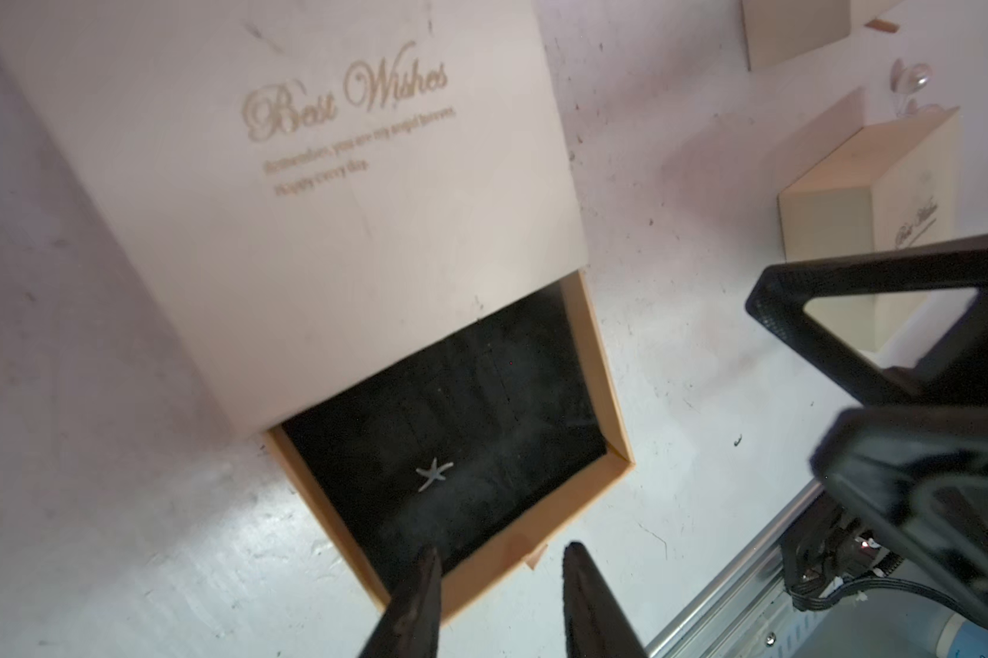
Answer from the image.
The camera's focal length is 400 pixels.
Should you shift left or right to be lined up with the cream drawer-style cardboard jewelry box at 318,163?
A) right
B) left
B)
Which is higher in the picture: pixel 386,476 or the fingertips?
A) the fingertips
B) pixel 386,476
B)
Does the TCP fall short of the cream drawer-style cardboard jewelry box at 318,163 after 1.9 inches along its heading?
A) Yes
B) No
B)
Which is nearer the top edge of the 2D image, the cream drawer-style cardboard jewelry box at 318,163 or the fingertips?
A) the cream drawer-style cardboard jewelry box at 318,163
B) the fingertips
A)
